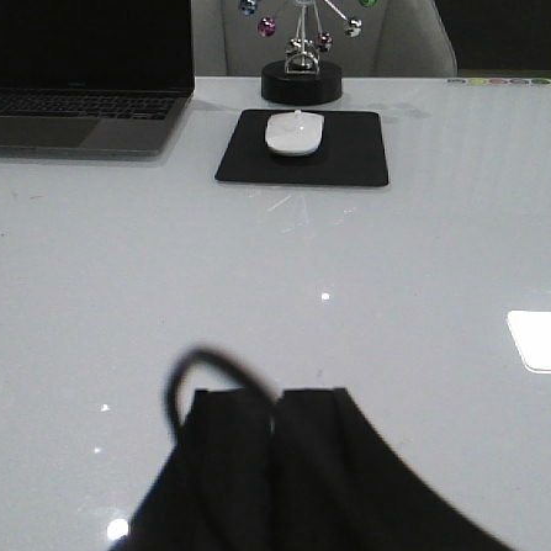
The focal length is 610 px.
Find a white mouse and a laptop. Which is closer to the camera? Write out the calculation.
White mouse: at (293, 132), depth: about 61.3 cm
Laptop: at (80, 73), depth: about 78.2 cm
Compare the depths: 61.3 < 78.2
Closer to the camera: white mouse
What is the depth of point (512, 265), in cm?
44.4
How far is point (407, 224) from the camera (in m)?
0.50
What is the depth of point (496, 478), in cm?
28.9
